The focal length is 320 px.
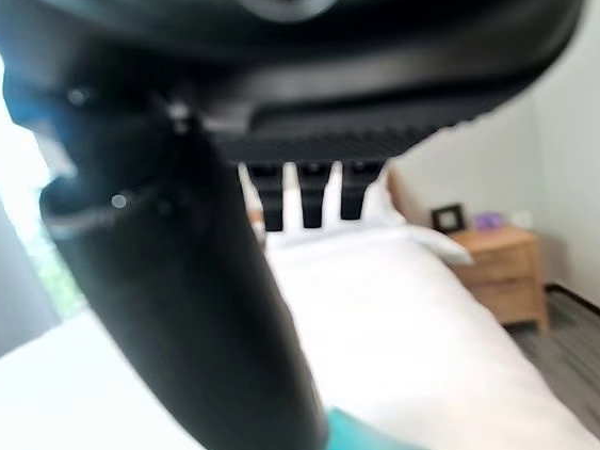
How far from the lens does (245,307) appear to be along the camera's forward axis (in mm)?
62

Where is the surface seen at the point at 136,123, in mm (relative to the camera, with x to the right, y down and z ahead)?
(-26, -16, 53)

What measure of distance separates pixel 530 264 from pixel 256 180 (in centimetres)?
168.1

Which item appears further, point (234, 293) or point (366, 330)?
point (366, 330)

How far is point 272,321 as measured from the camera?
67 mm

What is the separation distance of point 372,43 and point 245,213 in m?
0.036

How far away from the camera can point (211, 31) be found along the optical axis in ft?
0.144

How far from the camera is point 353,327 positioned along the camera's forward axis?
580mm

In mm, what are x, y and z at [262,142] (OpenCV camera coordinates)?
(-8, -18, 71)

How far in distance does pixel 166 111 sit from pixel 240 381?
0.176 feet

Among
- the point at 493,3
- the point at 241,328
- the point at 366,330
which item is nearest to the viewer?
the point at 493,3

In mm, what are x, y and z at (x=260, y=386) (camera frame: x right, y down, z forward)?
(-9, 35, 69)

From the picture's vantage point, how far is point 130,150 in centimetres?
5.3

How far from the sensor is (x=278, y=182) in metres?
0.147

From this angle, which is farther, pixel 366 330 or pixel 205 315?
pixel 366 330

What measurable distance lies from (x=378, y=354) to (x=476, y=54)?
1.624ft

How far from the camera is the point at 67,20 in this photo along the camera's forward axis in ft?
0.143

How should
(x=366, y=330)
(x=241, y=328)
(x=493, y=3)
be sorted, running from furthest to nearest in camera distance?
(x=366, y=330)
(x=241, y=328)
(x=493, y=3)

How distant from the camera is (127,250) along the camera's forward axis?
54 millimetres

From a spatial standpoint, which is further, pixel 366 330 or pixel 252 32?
pixel 366 330

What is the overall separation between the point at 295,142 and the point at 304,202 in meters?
0.092

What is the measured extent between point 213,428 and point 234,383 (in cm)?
1.4

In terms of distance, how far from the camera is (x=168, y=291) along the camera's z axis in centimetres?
5.6
